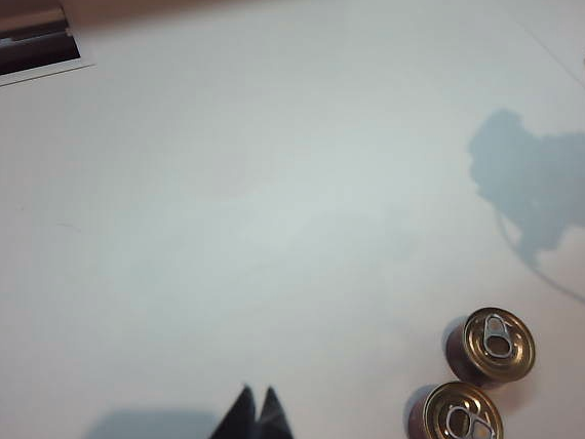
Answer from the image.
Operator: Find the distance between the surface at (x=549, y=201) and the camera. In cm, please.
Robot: 45.2 cm.
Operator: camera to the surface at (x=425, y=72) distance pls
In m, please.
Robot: 0.529 m.
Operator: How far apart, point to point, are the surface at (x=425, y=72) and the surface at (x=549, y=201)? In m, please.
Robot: 0.196 m.
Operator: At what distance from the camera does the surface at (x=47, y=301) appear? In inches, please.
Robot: 14.2 in.
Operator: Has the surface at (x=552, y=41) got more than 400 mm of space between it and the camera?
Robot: Yes.
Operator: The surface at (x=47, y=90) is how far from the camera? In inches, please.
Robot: 18.3 in.
